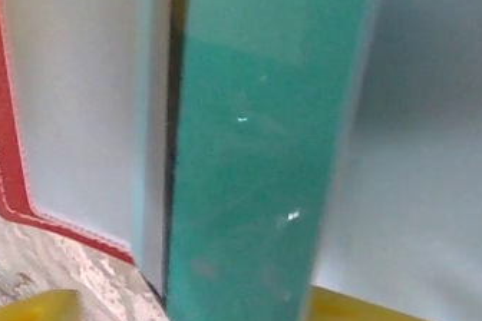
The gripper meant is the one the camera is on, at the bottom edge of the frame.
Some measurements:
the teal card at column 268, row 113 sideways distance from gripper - Right: 0.011 m
